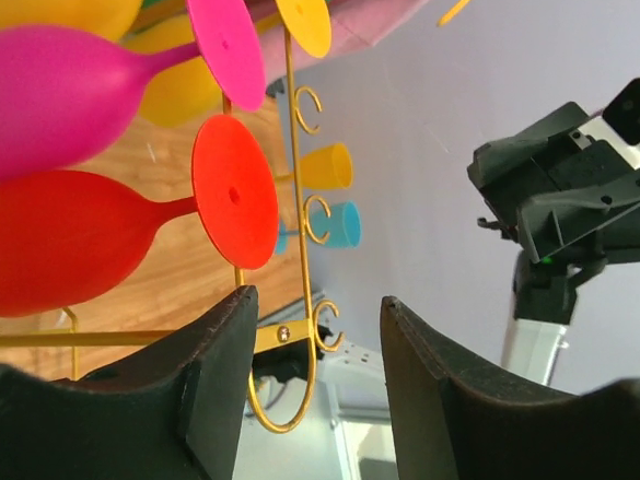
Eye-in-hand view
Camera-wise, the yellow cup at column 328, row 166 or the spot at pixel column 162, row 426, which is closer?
The spot at pixel column 162, row 426

